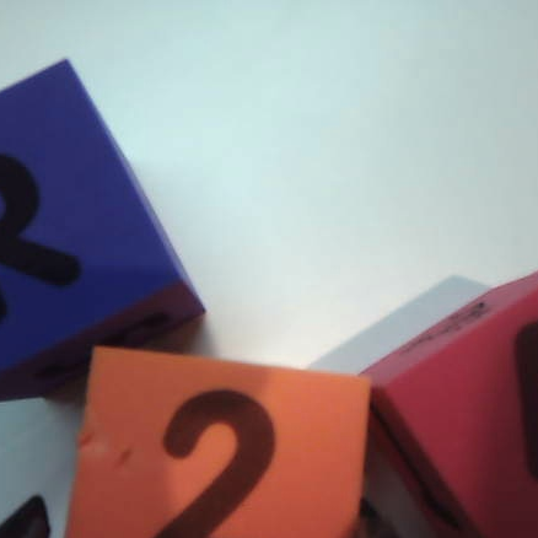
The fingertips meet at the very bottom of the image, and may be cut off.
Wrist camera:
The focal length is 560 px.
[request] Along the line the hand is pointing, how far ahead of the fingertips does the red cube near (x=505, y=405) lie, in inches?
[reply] 0.5 inches
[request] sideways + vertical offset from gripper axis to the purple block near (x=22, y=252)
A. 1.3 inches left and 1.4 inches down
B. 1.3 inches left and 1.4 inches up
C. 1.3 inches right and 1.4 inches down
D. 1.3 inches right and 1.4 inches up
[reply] B
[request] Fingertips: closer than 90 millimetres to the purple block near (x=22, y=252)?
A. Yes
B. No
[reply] A
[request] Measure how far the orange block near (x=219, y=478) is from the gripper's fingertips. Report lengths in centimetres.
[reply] 0.7 centimetres
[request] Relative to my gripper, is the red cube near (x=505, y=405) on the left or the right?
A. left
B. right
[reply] B
